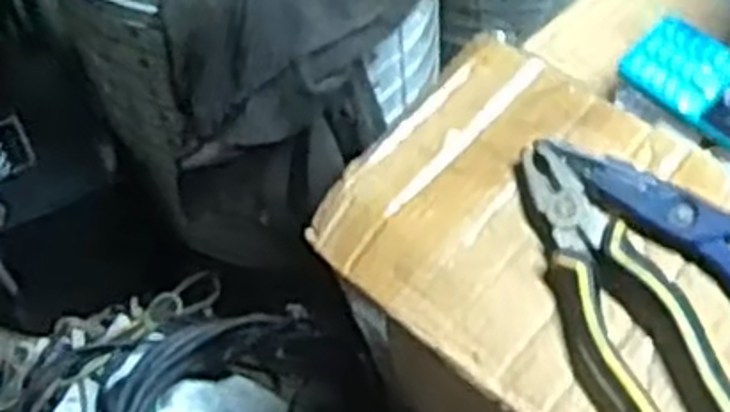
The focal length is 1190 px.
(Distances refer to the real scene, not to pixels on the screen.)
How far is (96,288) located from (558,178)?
543mm

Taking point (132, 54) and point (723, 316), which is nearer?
point (723, 316)

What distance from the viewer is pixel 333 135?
828 mm

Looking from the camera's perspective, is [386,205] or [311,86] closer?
[386,205]

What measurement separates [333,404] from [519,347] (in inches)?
12.65

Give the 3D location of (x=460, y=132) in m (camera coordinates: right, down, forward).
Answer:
(0.056, -0.043, 0.696)

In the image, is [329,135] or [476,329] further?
[329,135]

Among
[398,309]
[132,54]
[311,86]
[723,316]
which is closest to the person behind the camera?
[723,316]

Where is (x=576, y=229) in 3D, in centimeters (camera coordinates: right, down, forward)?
(11.3, 1.3, 62.7)

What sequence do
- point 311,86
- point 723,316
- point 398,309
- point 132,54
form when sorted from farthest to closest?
point 132,54 → point 311,86 → point 398,309 → point 723,316

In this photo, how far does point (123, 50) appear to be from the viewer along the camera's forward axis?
850mm

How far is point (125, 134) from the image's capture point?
3.256ft

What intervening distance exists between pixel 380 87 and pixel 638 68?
27.2 centimetres

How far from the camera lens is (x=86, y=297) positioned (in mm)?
1065

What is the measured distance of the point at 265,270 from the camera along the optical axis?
0.94 m

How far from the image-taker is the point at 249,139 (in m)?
0.80

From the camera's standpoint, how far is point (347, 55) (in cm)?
78.5

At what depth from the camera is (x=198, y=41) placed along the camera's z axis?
31.16 inches

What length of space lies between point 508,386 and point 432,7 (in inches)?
15.69

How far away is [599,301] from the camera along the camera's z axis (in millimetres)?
609

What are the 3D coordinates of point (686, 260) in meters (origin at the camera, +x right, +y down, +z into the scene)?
(0.170, 0.029, 0.615)

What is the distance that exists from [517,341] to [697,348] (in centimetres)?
9.7

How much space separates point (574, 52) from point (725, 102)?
107 mm
